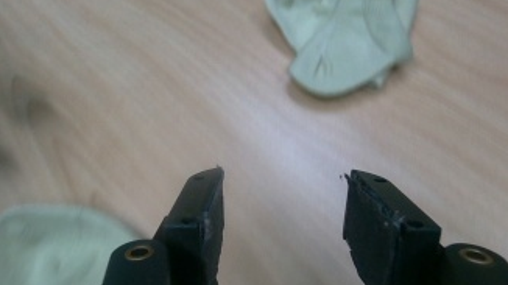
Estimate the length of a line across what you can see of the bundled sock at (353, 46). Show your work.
True span ≈ 7.3 cm
Edges: (290, 46), (412, 46)
Span in the image = 412 - 290 = 122 px
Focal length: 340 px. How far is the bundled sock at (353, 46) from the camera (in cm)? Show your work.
Distance from the camera = focal length × true span / span in the image = 340 × 7.3 / 122 = 20.3 cm
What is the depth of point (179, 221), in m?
0.075
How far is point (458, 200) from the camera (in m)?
0.167
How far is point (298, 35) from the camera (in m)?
0.224
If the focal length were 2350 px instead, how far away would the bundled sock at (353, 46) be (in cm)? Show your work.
Distance from the camera = focal length × true span / span in the image = 2350 × 7.3 / 122 = 140.6 cm
